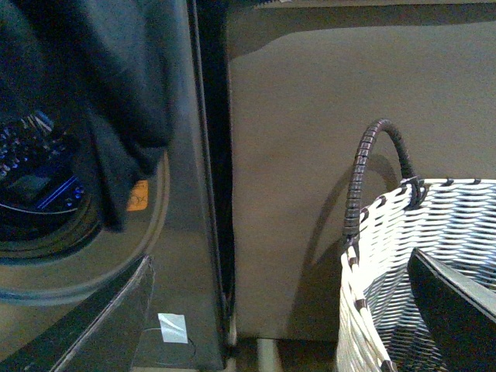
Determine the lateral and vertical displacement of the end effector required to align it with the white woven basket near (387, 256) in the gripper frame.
13 centimeters to the right; 14 centimeters down.
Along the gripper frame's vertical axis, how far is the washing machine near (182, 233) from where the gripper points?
16 centimeters down.
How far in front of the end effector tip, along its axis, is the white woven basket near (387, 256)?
16 centimeters.
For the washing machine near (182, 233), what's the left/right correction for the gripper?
9 centimeters to the left.
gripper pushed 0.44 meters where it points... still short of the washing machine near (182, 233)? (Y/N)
N.
